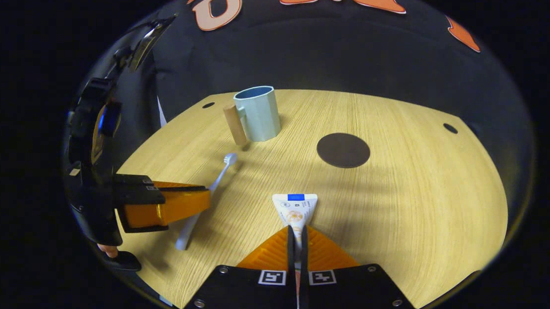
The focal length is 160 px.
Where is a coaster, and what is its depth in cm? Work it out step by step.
Pixel: (343, 150)
Edges: (316, 147), (370, 154)
Span in pixels = √((370 - 316)² + (154 - 147)²) = 54 px
True span ≈ 8.7 cm
Distance from the camera = focal length · true span / span in pixels = 160 · 8.7 / 54 = 25.8 cm
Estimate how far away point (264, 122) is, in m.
0.253
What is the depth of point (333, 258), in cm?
8.4
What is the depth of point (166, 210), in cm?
9.9
